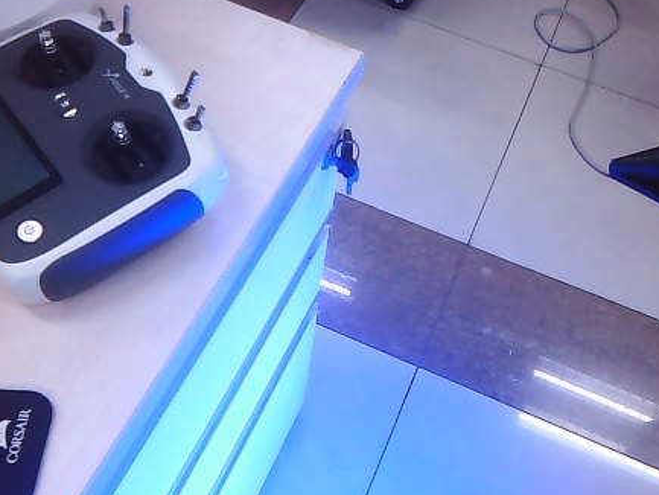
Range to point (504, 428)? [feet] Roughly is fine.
4 feet
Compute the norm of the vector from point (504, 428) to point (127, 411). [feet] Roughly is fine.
3 feet
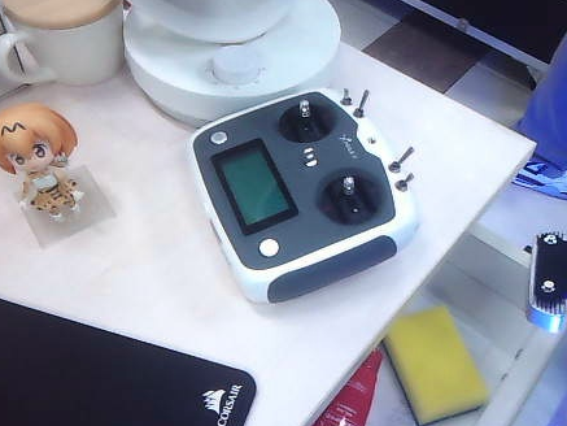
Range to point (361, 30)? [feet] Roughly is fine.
6 feet
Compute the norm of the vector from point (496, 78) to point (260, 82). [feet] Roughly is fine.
5 feet
